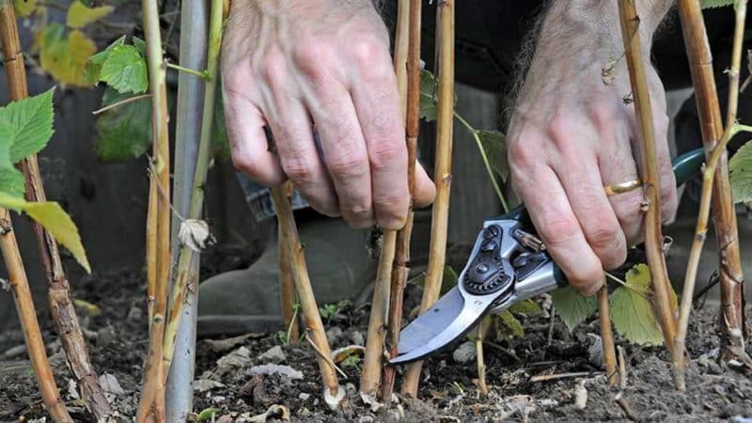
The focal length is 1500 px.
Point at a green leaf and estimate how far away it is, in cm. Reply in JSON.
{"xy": [635, 308], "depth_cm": 82.6}
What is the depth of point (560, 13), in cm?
85.9
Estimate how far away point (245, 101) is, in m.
0.78
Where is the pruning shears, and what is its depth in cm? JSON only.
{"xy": [498, 275], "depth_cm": 81.5}
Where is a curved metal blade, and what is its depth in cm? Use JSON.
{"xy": [441, 324], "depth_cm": 81.5}
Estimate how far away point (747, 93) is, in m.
1.24
